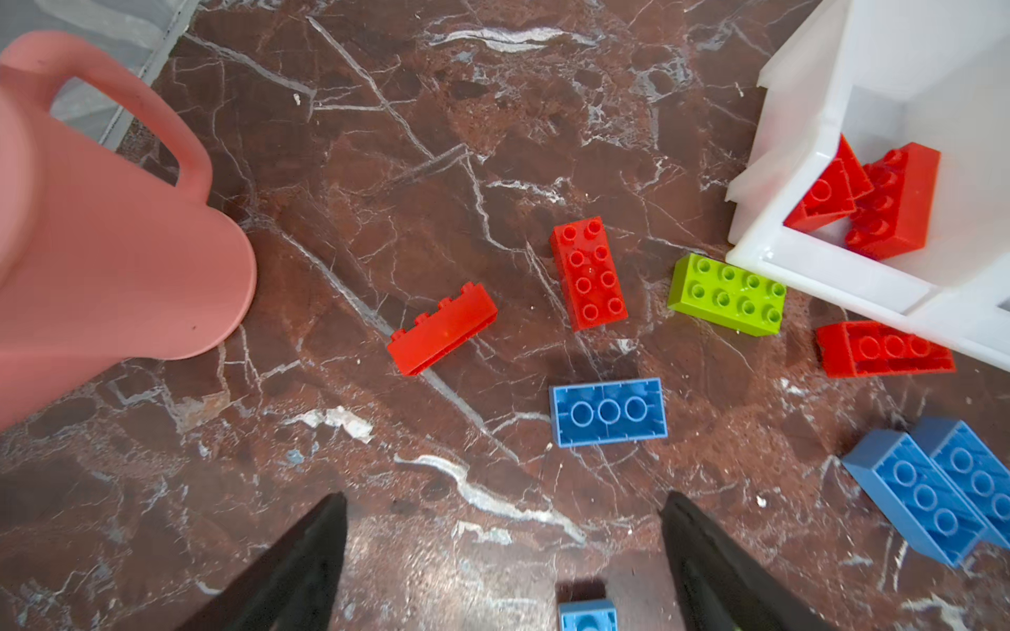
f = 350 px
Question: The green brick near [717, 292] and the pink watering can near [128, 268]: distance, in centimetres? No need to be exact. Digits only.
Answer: 31

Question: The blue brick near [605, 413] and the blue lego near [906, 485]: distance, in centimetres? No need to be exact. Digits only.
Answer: 18

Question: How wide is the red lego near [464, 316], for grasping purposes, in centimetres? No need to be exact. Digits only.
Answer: 2

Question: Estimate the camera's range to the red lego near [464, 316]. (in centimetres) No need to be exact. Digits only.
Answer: 20

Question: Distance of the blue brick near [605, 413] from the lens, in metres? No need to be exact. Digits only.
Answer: 0.21

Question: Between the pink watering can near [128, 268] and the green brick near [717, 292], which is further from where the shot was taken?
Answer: green brick

